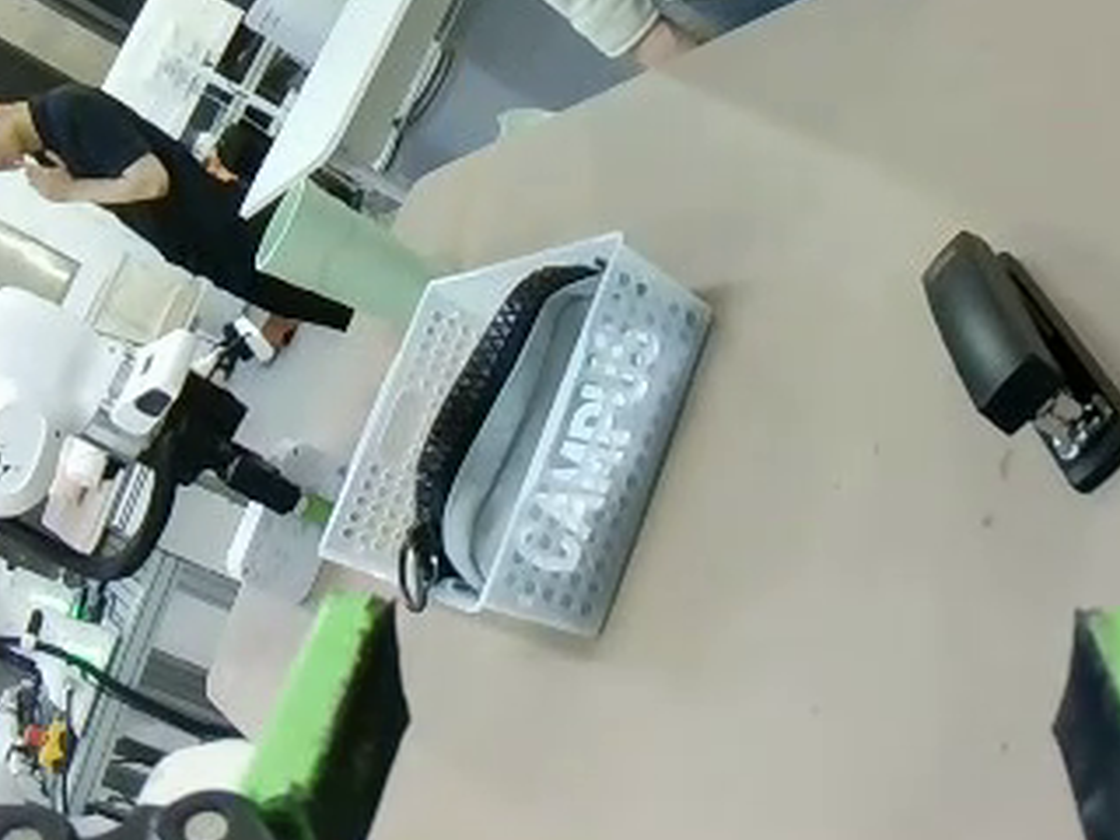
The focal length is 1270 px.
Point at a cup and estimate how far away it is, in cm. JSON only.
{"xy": [348, 253], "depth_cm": 104.3}
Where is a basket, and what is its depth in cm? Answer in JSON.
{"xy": [530, 425], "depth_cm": 68.4}
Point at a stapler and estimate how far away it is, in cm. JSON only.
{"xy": [1034, 365], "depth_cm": 40.7}
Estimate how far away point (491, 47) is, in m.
4.281
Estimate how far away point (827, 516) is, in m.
0.537
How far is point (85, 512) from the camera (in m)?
0.982
